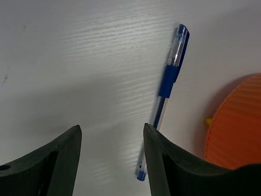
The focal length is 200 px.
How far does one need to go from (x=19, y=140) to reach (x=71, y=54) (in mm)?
91

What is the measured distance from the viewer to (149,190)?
0.21 meters

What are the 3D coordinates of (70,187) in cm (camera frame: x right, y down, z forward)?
(-3.3, 4.9, 10.8)

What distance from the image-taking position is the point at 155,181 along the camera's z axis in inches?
3.82

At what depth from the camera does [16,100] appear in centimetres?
17.2

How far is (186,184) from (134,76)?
5.75 inches

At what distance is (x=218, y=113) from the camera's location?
18.6cm

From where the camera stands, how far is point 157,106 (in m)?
0.20

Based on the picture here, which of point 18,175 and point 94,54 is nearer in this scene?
point 18,175

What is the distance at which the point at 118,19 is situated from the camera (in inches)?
7.12

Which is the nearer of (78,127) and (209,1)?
(78,127)

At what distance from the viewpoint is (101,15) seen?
17.8 cm

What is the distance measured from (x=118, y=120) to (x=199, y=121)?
0.09m

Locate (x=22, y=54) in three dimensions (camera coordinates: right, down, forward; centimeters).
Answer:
(-9.3, -3.7, 16.8)

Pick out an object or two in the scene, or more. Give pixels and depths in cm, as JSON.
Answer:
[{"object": "blue pen", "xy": [168, 76], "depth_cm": 19.1}]

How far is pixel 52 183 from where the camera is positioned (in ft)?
0.26

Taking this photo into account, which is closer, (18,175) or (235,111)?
(18,175)

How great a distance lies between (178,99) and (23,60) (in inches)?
5.85
